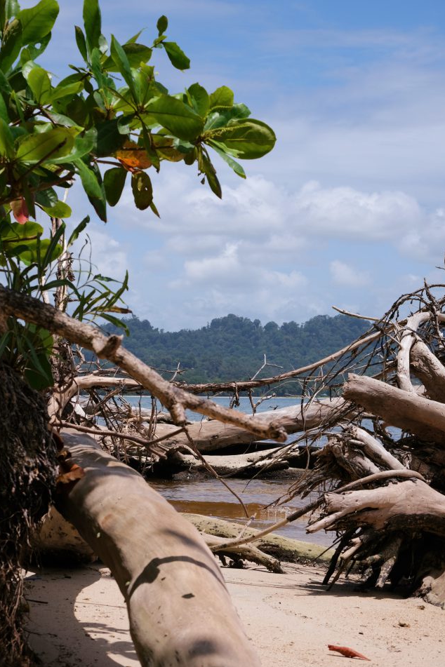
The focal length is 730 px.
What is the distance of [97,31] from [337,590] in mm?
4232

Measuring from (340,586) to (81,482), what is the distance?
9.94 feet

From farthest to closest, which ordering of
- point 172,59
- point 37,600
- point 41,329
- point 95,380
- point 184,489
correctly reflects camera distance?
point 184,489, point 95,380, point 37,600, point 41,329, point 172,59

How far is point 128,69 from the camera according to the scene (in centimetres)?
223

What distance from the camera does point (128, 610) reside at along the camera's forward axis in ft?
8.48

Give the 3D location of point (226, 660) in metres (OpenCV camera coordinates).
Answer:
(0.01, 0.98, 2.19)

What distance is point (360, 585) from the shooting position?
5.39 m

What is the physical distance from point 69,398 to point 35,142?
2280mm

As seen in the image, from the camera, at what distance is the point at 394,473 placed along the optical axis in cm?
529

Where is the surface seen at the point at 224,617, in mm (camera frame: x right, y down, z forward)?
(6, 936, 2410)

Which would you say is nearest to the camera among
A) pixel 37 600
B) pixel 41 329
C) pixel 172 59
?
pixel 172 59

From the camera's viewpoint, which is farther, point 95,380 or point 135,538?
point 95,380

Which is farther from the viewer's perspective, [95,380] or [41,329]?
[95,380]

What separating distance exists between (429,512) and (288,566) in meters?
1.89

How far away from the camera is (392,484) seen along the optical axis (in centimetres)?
523

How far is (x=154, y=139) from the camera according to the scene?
9.36 feet

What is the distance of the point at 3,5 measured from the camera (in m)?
2.69

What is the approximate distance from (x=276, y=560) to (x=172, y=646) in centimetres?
395

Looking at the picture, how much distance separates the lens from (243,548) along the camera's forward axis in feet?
19.9

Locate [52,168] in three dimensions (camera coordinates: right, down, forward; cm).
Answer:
(-64, -62, 276)

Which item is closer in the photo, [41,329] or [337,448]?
[41,329]

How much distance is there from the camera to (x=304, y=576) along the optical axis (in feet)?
20.0

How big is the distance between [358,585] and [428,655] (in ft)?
5.41
